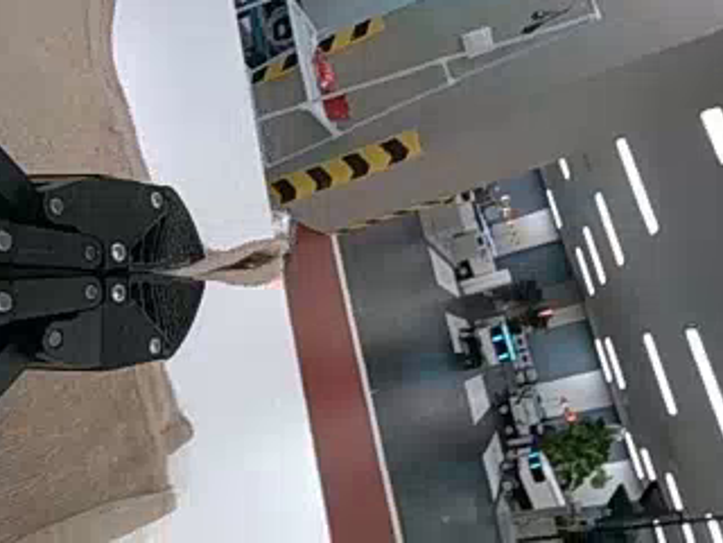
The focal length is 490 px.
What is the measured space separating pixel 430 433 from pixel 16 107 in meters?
4.24

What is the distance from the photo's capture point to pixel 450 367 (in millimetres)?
5785

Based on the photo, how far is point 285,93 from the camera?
2396 mm

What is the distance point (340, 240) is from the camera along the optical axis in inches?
135.52

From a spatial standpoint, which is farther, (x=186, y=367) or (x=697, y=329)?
(x=697, y=329)

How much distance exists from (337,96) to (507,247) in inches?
399.58

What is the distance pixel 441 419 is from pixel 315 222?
2.69 m

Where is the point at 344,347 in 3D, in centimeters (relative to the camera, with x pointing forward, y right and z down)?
(298.1, -10.3, 45.9)

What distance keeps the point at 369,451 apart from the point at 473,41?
87.98 inches

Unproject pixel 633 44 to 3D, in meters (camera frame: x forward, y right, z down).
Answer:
(1.878, 1.061, -0.886)

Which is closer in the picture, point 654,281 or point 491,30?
point 491,30

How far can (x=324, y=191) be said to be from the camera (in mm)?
2414

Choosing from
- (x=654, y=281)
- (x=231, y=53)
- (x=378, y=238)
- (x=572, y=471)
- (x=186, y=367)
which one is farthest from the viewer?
(x=572, y=471)

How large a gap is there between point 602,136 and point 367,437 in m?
2.10

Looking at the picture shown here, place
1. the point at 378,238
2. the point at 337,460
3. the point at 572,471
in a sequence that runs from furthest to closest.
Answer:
1. the point at 572,471
2. the point at 378,238
3. the point at 337,460

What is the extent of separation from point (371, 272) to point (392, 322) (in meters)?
0.47

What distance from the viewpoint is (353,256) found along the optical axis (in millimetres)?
3589

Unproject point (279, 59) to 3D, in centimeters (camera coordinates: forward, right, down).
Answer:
(244.3, -41.2, -105.5)

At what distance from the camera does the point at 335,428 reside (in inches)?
104.45

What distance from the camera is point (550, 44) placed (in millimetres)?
1995

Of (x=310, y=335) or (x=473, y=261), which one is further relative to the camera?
(x=473, y=261)

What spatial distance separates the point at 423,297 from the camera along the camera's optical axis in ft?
18.17

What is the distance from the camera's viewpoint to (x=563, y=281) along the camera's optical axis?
11.14 meters
